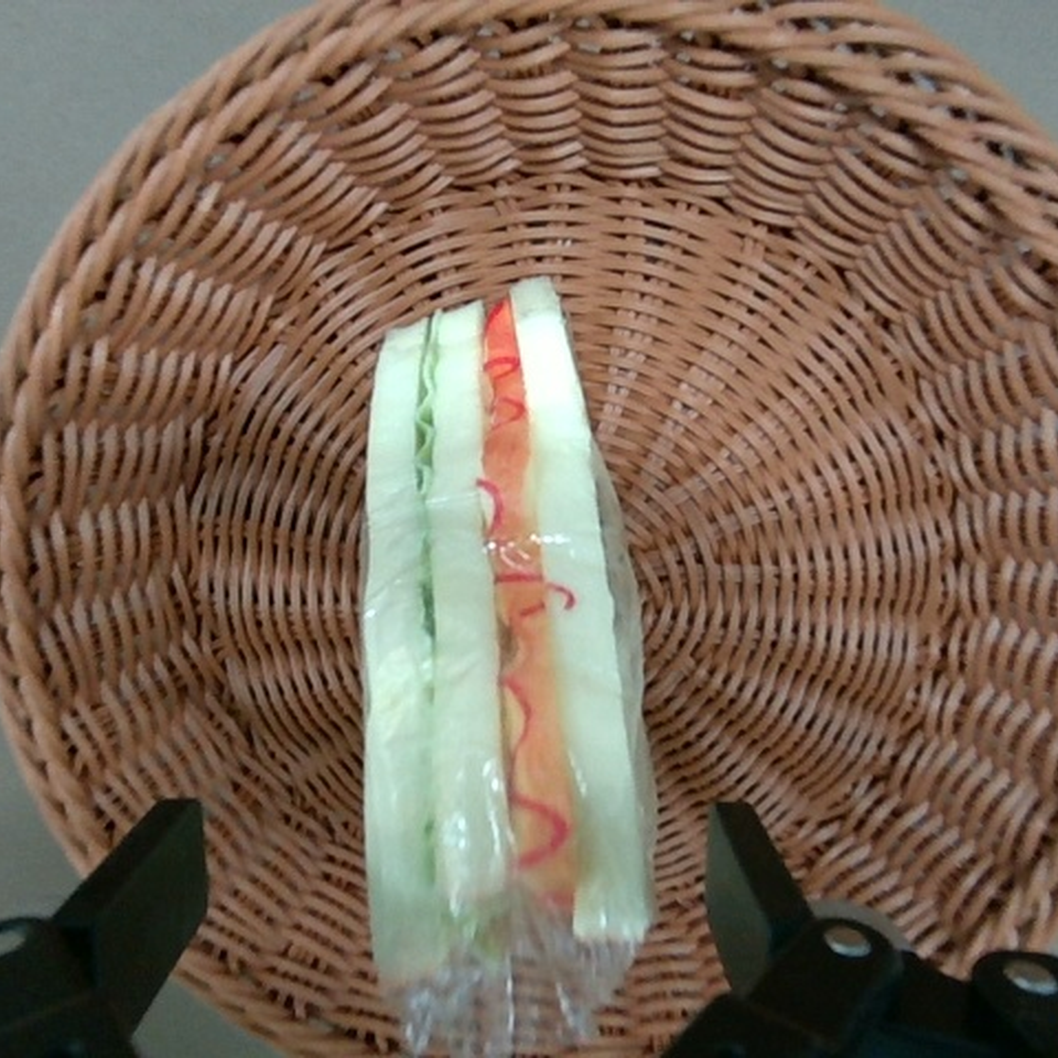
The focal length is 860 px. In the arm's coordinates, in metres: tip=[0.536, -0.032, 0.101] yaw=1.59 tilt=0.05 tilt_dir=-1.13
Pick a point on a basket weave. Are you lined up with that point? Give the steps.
Basket weave: pixel (124, 463)
Where the gripper would land: (462, 814)
Gap right in the image: about -0.095 m
Gap up in the image: about 0.061 m
Image right, in the arm's axes = (cos(yaw), sin(yaw)) = (cos(1.59), sin(1.59)) = (-0.019, 1.000)
Image up, in the arm's axes = (-sin(yaw), cos(yaw)) = (-1.000, -0.019)
Move = gap right * image right + gap up * image up = -0.095 * (-0.019, 1.000) + 0.061 * (-1.000, -0.019) = (-0.059, -0.096) m
New position = tip + move = (0.536, -0.032) + (-0.059, -0.096) = (0.477, -0.128) m
Length of the move = sqrt((-0.059)^2 + (-0.096)^2) = 0.113 m
Lined up (within 0.02 m)? 0.113 >= 0.02, so no
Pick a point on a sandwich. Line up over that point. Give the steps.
Sandwich: pixel (503, 708)
Where the gripper would land: (462, 814)
Gap right in the image: about 0.009 m
Gap up in the image: about 0.025 m
Image right, in the arm's axes = (cos(yaw), sin(yaw)) = (cos(1.59), sin(1.59)) = (-0.019, 1.000)
Image up, in the arm's axes = (-sin(yaw), cos(yaw)) = (-1.000, -0.019)
Move = gap right * image right + gap up * image up = 0.009 * (-0.019, 1.000) + 0.025 * (-1.000, -0.019) = (-0.025, 0.009) m
New position = tip + move = (0.536, -0.032) + (-0.025, 0.009) = (0.511, -0.023) m
Length of the move = sqrt((-0.025)^2 + 0.009^2) = 0.027 m
Already lined up (within 0.02 m)? 0.027 >= 0.02, so no
